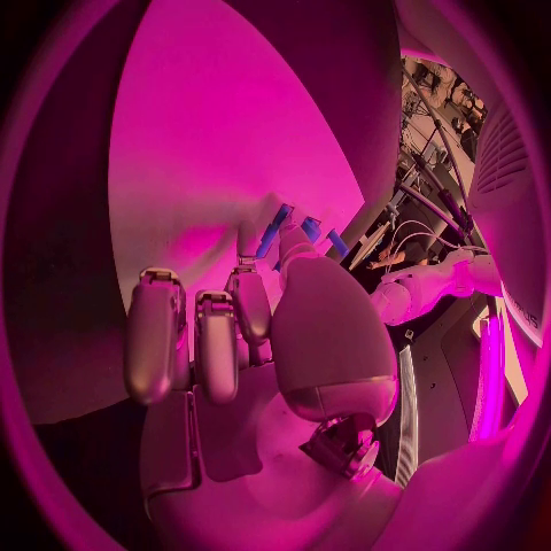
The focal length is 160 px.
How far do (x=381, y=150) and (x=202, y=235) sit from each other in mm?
291

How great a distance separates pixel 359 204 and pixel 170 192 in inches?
13.69

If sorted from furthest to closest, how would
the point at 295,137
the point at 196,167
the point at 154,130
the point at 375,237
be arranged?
the point at 375,237 → the point at 295,137 → the point at 196,167 → the point at 154,130

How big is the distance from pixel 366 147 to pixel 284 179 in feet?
0.487

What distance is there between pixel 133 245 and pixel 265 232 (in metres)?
0.108

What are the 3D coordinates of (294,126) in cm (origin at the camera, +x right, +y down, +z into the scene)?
(1.6, -8.4, 8.9)

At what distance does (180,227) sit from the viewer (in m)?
0.090

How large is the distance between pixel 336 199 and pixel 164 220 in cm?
21.3

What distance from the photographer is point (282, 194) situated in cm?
13.2

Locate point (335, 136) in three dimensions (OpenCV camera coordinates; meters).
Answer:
(0.061, -0.106, 0.117)

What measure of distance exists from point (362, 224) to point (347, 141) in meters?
0.384

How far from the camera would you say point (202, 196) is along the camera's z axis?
8.6 cm

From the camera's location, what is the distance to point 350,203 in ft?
0.833

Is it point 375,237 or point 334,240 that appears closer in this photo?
point 334,240

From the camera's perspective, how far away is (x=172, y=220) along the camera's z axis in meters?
0.083

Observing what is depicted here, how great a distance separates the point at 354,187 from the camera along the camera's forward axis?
21.6cm

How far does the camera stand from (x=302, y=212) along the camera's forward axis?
144 mm

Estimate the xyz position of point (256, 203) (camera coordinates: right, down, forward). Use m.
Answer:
(-0.012, -0.046, 0.121)

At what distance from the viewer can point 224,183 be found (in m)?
0.090

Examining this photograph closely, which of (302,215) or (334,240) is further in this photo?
(334,240)

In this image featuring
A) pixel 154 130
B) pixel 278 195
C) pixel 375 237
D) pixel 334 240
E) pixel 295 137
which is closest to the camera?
pixel 154 130

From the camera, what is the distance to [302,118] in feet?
0.287
